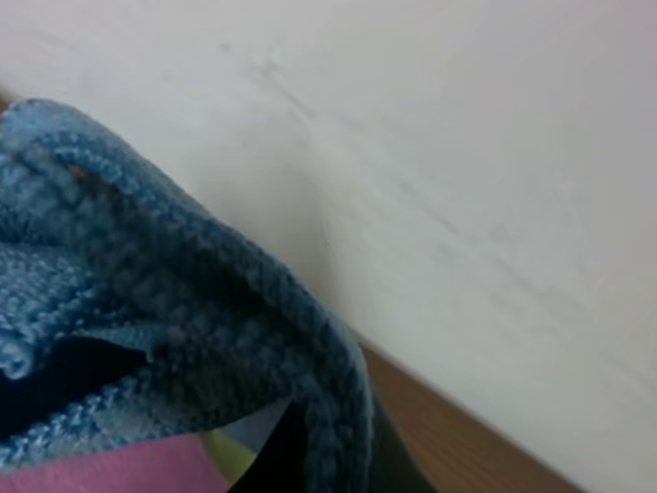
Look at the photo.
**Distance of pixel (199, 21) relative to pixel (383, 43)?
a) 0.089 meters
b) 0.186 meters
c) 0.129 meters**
c

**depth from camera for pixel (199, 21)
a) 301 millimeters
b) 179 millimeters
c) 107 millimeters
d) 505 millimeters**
a

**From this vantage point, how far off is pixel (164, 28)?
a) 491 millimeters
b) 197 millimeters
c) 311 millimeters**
c

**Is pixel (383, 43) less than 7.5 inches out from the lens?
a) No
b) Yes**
a

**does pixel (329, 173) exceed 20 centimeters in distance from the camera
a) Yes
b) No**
a

